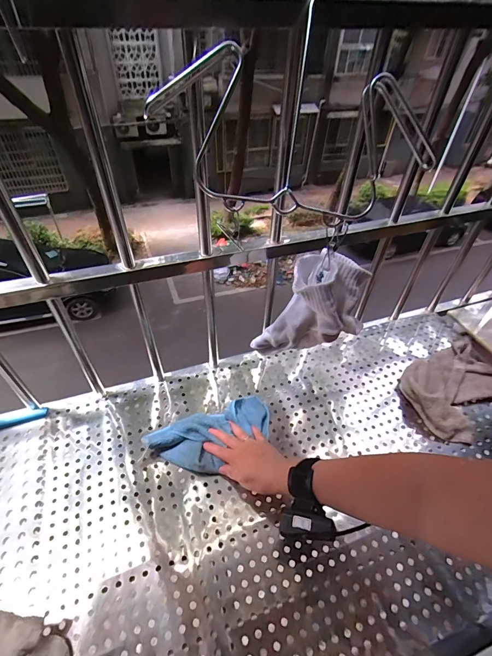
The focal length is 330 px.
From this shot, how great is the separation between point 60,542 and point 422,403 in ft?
2.107

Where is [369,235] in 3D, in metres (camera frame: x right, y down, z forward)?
(0.223, -0.166, 0.601)

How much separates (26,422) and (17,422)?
0.049 feet

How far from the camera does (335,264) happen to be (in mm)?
406

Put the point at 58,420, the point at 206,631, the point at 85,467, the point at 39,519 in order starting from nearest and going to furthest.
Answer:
the point at 206,631
the point at 39,519
the point at 85,467
the point at 58,420

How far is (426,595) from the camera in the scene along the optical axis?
0.449 meters

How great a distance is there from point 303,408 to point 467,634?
36.8cm

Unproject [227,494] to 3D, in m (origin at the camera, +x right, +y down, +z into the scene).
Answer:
(-0.031, 0.271, 0.541)

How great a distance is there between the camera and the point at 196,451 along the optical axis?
0.557m

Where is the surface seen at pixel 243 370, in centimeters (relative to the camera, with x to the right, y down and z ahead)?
(-0.5, 9.2, 71.1)

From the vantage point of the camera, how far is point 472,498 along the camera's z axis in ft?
1.037

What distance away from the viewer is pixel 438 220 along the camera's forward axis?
2.069ft

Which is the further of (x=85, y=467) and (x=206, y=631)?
(x=85, y=467)

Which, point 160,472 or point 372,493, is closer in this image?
point 372,493

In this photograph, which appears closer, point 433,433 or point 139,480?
point 139,480

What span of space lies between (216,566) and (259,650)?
0.338 ft

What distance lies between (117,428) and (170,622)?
0.298 metres

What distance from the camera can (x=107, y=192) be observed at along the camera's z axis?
409 millimetres

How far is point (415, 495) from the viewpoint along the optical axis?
35.9cm

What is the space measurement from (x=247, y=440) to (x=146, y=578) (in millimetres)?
232

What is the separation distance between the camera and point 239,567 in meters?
0.470

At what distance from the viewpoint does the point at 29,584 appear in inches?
17.85

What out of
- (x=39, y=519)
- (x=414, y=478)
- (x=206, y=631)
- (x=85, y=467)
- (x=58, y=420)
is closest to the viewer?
(x=414, y=478)
